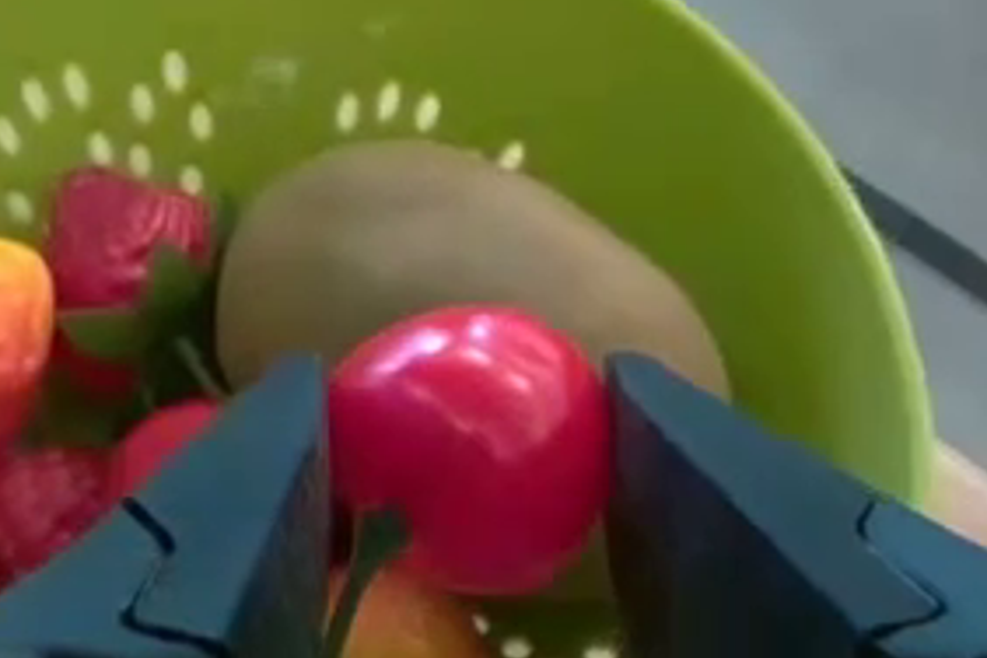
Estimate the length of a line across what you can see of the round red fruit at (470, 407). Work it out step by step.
Physical size: about 2.6 cm
Endpoints: (470, 306), (470, 596)
Size in the image = 596 - 306 = 290 px
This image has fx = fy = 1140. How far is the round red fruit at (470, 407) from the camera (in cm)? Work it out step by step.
Depth = focal length * physical size / size in the image = 1140 * 2.6 / 290 = 10.2 cm
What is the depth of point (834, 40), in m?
1.83
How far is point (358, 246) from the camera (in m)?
0.14
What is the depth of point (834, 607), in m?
0.06
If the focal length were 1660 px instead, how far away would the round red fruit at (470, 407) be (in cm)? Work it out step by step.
Depth = focal length * physical size / size in the image = 1660 * 2.6 / 290 = 14.9 cm
